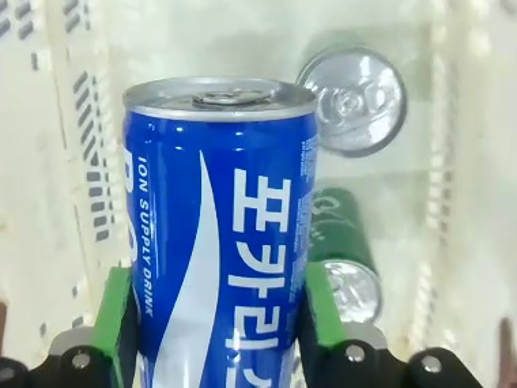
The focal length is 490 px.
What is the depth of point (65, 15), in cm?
29.2
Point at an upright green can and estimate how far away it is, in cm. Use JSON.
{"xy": [351, 100], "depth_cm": 21.1}
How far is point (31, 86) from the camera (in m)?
0.258
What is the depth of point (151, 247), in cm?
11.6
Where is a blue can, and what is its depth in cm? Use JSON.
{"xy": [219, 304], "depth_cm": 11.5}
